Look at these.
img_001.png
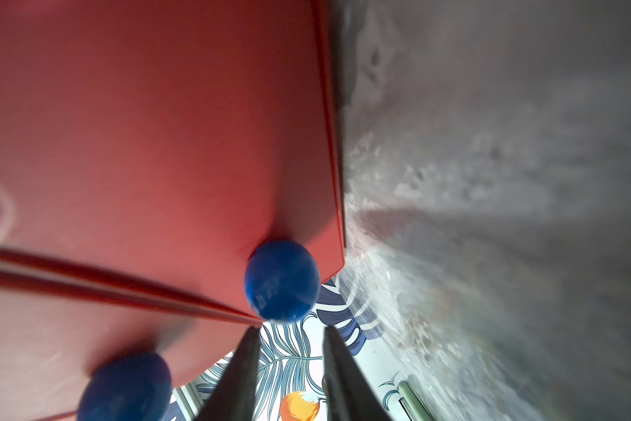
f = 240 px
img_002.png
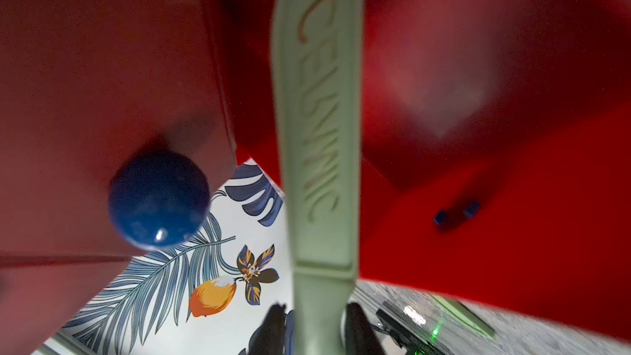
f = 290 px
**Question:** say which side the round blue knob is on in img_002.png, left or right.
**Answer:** left

